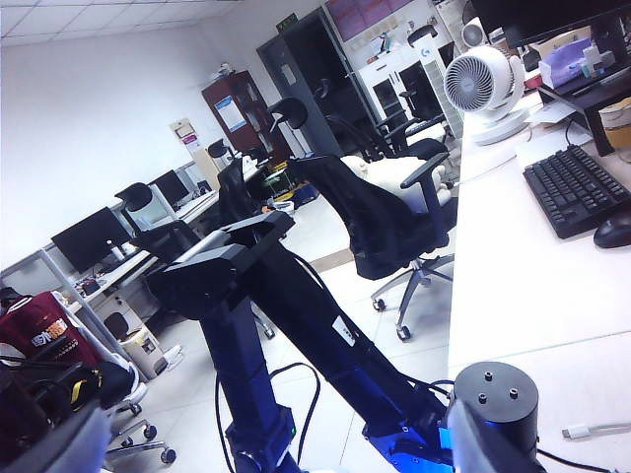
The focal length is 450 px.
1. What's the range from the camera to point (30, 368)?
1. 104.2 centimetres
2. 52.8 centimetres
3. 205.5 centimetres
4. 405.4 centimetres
3. 205.5 centimetres
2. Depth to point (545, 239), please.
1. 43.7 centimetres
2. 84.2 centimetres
2. 84.2 centimetres
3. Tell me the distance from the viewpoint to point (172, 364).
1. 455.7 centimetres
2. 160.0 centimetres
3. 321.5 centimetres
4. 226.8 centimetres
3. 321.5 centimetres
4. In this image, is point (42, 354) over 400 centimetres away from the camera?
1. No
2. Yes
1. No
